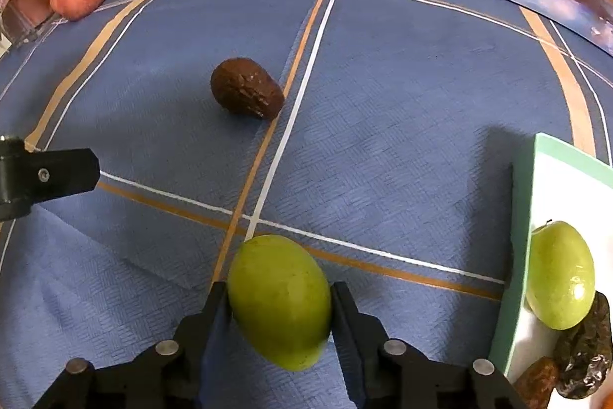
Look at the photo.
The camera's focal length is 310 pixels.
1. With only the camera's flash as light, would the green mango receive less flash light than the dark brown avocado?
no
2. Is it false that the dark brown avocado is closer to the camera than the green mango?
yes
3. If rows were numbered upward starting from the bottom edge, which of the dark brown avocado or the green mango would be in a lower-numbered row?
the green mango
